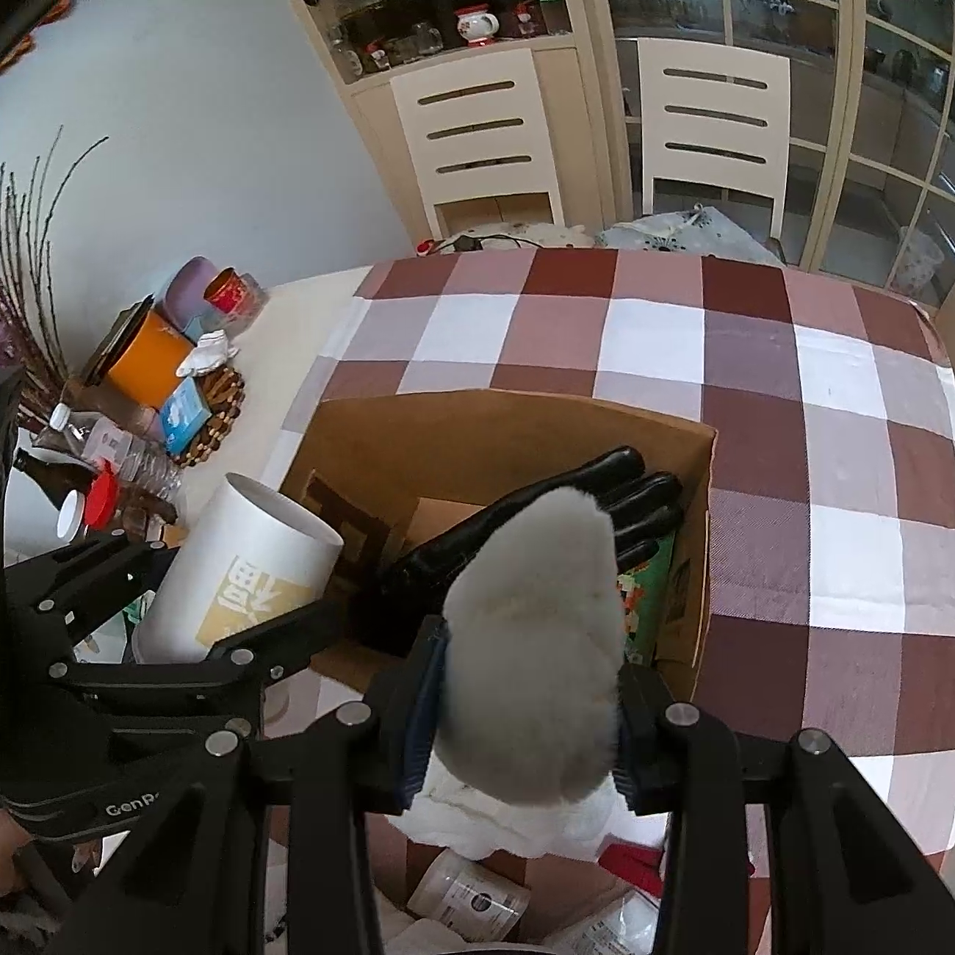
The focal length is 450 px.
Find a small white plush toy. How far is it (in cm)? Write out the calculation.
Location: (532, 611)
Edges: (450, 640), (623, 651)
Span in the image = sqrt((623 - 450)^2 + (651 - 640)^2) = 173 px
Real span ≈ 4.1 cm
Distance from the camera = focal length * real span / span in the image = 450 * 4.1 / 173 = 10.7 cm
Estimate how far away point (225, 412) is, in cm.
46.6
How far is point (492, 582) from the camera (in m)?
0.112
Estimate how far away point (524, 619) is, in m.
0.101
